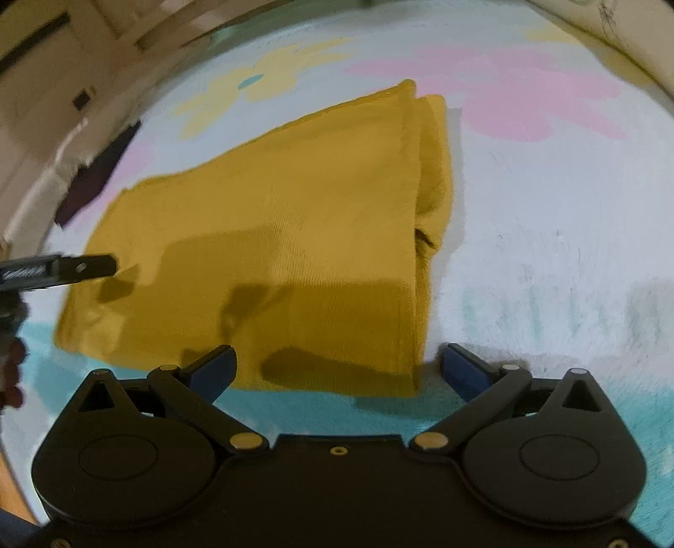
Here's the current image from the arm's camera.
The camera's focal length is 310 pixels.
Q: Can you tell me which is farther away, point x=428, y=60 or point x=294, y=316?
A: point x=428, y=60
Q: For this image, determine the depth of point x=426, y=338.
A: ~12.8 centimetres
Q: how far away is point x=473, y=191 from the camera in this shot
A: ~15.8 centimetres
Q: Is point x=407, y=21 farther from the camera than point x=407, y=55, or is it the other way around?
A: point x=407, y=21
